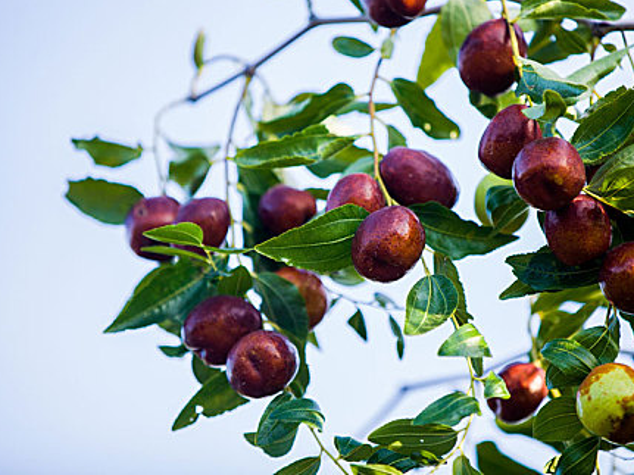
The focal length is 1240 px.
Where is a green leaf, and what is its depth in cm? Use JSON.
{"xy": [294, 149], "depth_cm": 46.2}
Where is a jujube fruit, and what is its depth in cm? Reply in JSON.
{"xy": [615, 403], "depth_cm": 38.8}
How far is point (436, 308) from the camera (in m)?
0.41
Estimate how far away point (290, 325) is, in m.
0.50
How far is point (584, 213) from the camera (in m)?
0.40
